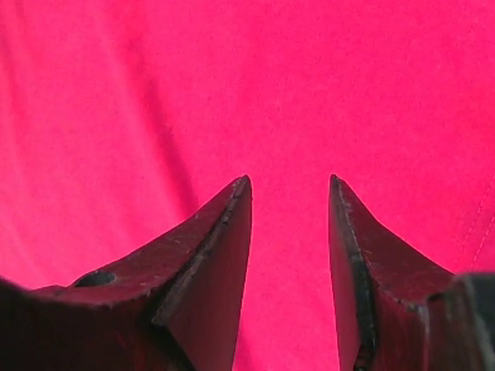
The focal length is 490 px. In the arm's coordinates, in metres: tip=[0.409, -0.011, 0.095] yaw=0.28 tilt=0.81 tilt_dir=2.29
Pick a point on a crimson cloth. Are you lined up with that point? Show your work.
Crimson cloth: at (174, 13)
Spot straight below the gripper: (369, 144)
Offset right in the picture ≈ -0.104 m
Offset up in the picture ≈ 0.060 m
Picture right, in the arm's axes = (cos(yaw), sin(yaw)) = (cos(0.28), sin(0.28)) = (0.961, 0.276)
Picture up, in the arm's axes = (-sin(yaw), cos(yaw)) = (-0.276, 0.961)
Move = offset right × picture right + offset up × picture up = -0.104 × (0.961, 0.276) + 0.060 × (-0.276, 0.961) = (-0.117, 0.029) m
Target = tip + move = (0.409, -0.011) + (-0.117, 0.029) = (0.292, 0.018) m
Distance to move = √((-0.117)² + 0.029²) = 0.121 m
Lined up (within 0.02 m)? 0.121 ≥ 0.02, so no
